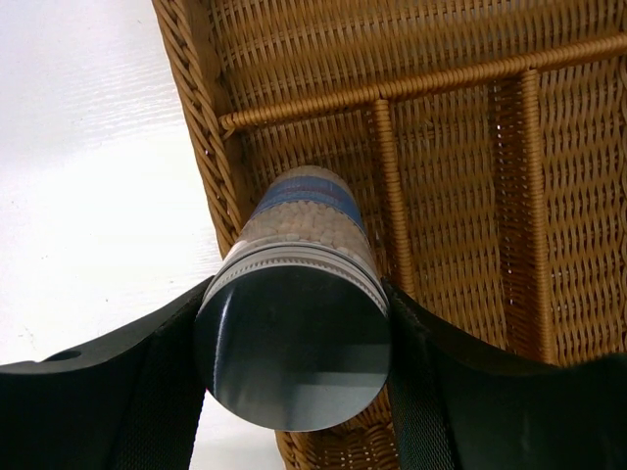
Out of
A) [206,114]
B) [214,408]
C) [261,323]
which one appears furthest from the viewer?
[214,408]

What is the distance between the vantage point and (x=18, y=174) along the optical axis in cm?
27.1

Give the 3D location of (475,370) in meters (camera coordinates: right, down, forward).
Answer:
(0.026, 0.021, 0.061)

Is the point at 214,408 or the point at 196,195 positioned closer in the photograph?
the point at 196,195

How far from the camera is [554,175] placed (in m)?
0.273

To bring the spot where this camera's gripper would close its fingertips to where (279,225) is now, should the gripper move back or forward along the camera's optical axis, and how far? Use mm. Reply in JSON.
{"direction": "back", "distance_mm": 30}

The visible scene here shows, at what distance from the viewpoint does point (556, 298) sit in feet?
0.973

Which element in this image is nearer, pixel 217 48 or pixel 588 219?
pixel 217 48

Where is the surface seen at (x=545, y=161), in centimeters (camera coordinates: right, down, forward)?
(16.4, -5.5, 27.1)

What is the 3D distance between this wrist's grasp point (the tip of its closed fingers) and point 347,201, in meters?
0.046

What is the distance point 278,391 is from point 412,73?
0.737ft

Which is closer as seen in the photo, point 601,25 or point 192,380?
point 192,380

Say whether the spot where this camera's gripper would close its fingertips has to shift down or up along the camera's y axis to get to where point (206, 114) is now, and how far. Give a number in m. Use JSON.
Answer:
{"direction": "up", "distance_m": 0.084}

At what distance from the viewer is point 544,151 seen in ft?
0.885

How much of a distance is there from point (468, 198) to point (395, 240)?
0.082 meters

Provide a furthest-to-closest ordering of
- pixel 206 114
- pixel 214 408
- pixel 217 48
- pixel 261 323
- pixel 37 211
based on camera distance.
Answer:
pixel 214 408 → pixel 37 211 → pixel 217 48 → pixel 206 114 → pixel 261 323

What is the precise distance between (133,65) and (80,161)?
7.7 centimetres

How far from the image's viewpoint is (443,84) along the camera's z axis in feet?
0.676

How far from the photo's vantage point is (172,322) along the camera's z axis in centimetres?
9.9

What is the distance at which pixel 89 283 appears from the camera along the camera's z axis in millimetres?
293

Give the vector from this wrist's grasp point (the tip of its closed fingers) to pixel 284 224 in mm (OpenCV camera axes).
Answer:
(-3, -21, -30)

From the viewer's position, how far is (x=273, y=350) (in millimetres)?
104

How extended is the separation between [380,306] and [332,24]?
0.210m

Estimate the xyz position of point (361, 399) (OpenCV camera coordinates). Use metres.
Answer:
(0.014, 0.046, 0.109)

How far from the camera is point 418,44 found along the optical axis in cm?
25.0

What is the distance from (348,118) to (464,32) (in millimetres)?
92

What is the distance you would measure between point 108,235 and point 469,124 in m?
0.271
